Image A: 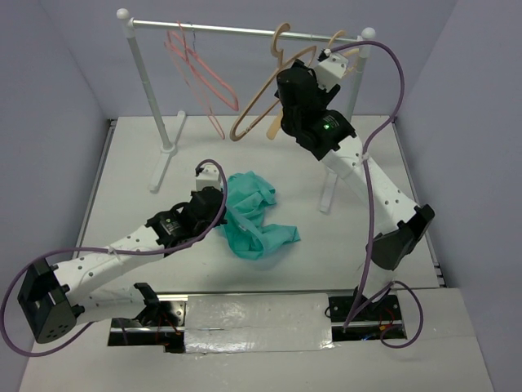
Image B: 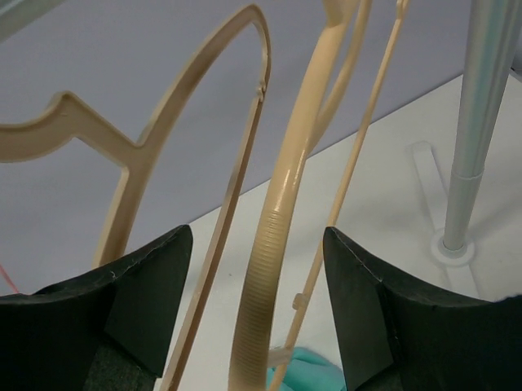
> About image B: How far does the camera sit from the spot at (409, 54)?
53.1 centimetres.
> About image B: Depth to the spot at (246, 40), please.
42.2 centimetres.
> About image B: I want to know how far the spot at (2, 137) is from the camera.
12.7 centimetres.
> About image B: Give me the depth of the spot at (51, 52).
36.0 centimetres.
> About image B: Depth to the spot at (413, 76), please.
57.3 centimetres.
